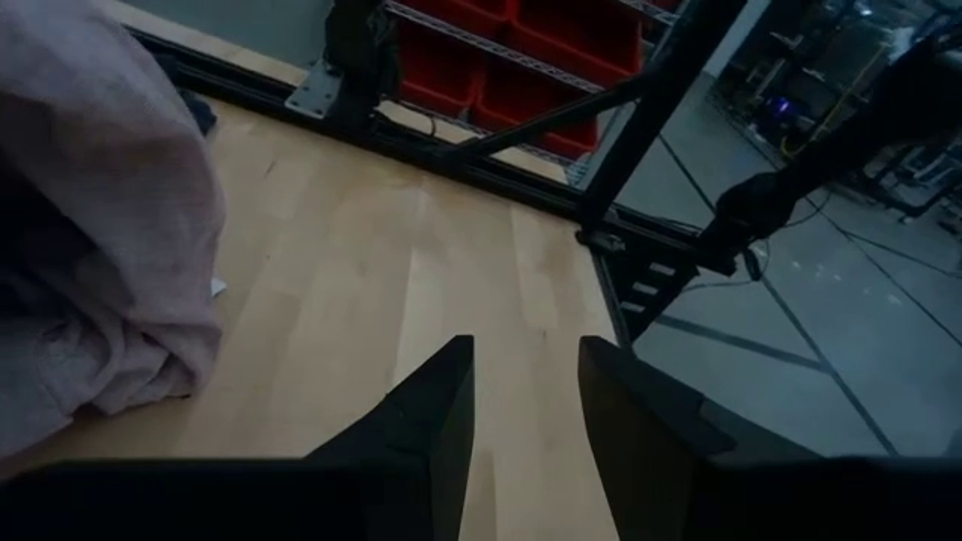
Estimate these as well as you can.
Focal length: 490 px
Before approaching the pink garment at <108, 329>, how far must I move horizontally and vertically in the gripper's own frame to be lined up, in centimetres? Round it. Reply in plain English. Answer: Move the gripper 20 cm left and 5 cm down.
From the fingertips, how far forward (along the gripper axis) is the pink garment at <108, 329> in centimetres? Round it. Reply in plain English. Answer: Something like 12 cm.
